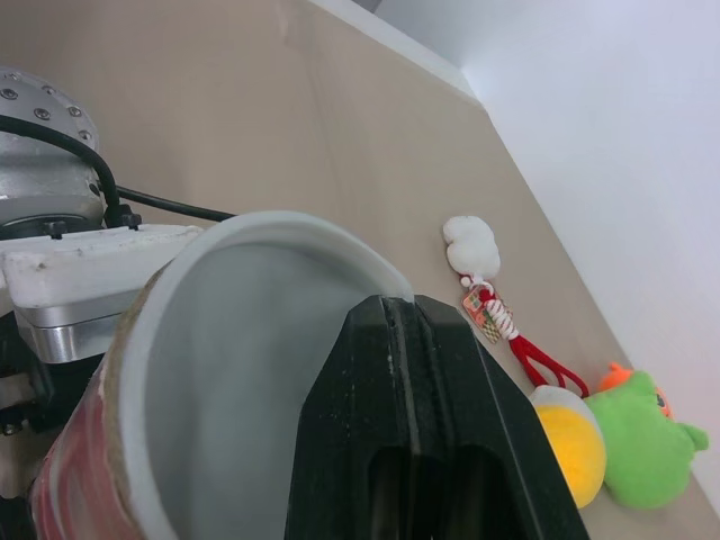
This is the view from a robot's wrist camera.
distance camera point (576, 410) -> It's 31.4cm away.
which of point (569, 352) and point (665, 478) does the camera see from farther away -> That would be point (569, 352).
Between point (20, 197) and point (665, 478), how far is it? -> 43.9cm or so.
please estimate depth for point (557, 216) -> About 62.5cm.
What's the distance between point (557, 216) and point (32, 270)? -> About 63.2cm apart.
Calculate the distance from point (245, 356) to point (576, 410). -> Approximately 29.3cm.
